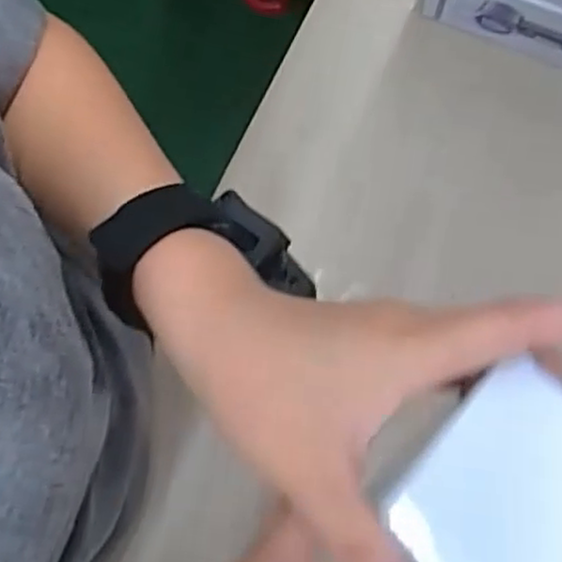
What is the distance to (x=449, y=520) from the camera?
0.728 ft

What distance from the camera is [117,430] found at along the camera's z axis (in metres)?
0.390

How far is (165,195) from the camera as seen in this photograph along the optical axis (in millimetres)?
263

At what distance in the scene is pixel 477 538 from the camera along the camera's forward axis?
0.219 m

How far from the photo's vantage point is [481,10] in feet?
1.521

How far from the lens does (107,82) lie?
1.041 feet

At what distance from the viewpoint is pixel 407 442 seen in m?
0.222

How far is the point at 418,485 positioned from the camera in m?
0.226
